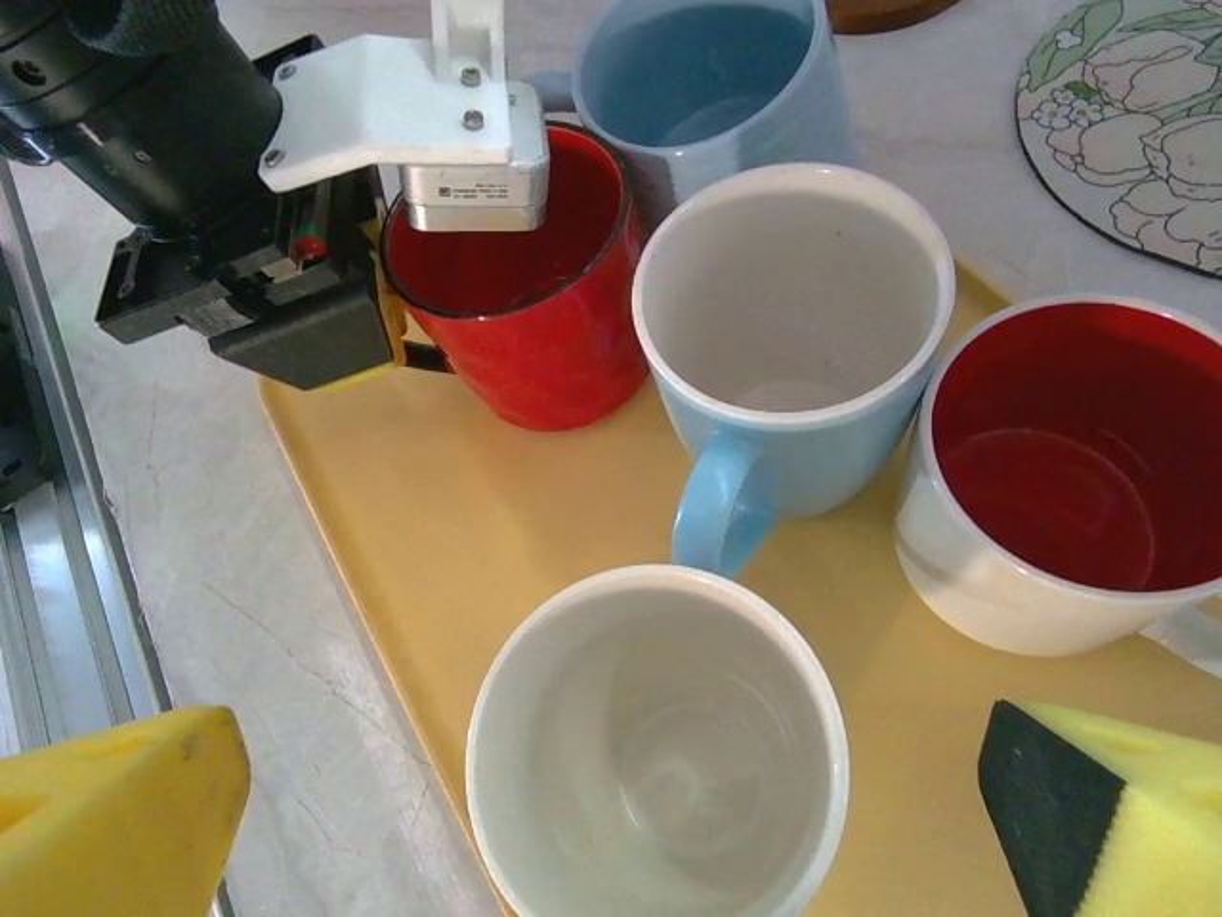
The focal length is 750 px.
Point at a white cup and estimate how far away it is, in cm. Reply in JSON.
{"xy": [659, 746], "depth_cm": 24.5}
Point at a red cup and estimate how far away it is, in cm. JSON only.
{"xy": [524, 310], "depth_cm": 23.3}
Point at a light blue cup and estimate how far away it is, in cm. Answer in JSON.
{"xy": [795, 287], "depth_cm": 24.8}
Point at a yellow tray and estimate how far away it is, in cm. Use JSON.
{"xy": [455, 516], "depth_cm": 30.7}
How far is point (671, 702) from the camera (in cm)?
24.3
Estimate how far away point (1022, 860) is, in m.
0.085
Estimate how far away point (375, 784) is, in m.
0.271
